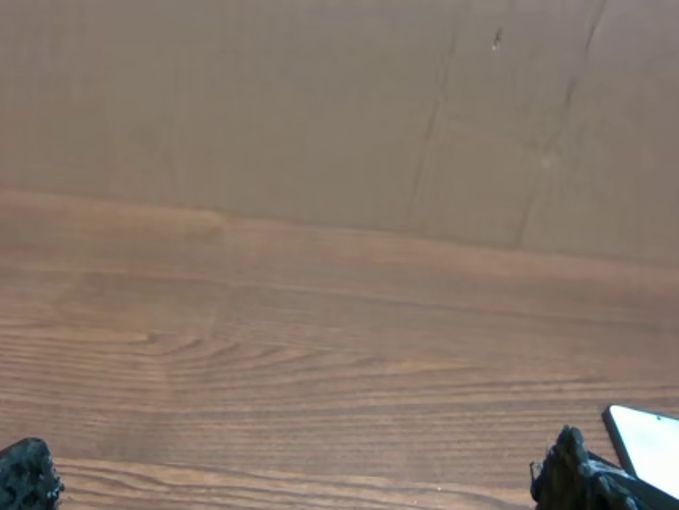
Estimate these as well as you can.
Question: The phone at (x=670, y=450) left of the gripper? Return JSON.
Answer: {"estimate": false}

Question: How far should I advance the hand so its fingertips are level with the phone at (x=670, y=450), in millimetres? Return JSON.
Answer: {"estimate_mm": 195}

